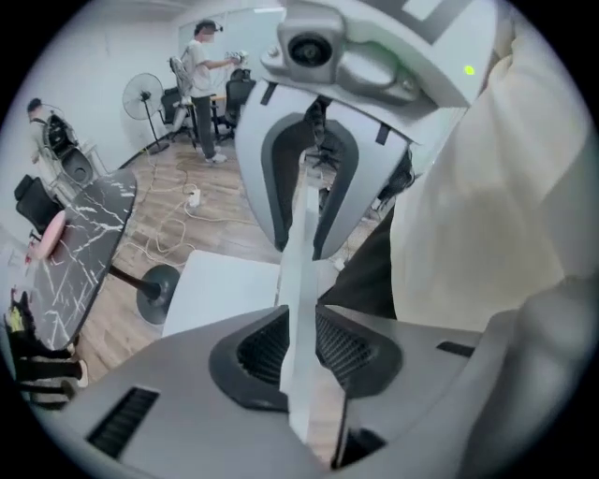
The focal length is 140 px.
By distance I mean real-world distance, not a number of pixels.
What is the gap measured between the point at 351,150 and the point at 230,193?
149.5 cm

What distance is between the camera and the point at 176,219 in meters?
1.03

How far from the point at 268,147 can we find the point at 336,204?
63mm

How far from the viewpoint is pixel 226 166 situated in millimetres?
1555

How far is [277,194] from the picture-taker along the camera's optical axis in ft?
0.34

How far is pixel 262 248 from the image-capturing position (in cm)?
106.7

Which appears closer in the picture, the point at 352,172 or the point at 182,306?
the point at 352,172

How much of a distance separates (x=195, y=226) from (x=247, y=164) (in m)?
1.27

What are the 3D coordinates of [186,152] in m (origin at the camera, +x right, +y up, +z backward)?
(-1.799, 1.364, -1.670)

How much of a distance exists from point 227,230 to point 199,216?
32.6 centimetres

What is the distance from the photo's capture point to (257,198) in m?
0.10

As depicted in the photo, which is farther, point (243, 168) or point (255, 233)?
point (255, 233)

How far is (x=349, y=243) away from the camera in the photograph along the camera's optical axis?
121.2cm

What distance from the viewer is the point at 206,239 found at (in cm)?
100.5

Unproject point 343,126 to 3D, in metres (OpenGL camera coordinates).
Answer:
(0.028, 0.072, -0.076)

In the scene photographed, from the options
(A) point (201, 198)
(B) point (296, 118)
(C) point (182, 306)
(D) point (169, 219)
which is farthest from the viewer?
(A) point (201, 198)

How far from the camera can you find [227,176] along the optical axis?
1457 millimetres
